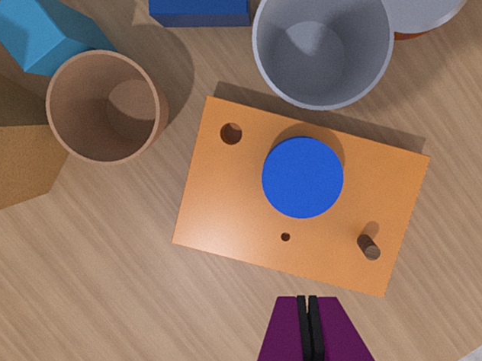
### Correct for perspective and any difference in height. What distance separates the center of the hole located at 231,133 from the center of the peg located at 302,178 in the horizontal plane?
Approx. 56 mm.

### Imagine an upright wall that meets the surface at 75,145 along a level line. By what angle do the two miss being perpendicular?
Approx. 85 deg.

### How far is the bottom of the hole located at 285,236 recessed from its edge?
Approx. 9 mm.

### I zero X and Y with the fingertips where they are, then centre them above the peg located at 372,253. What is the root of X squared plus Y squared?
Approx. 66 mm.

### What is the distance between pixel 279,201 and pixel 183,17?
Approx. 137 mm.

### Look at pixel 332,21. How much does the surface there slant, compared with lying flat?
Approx. 79 deg.

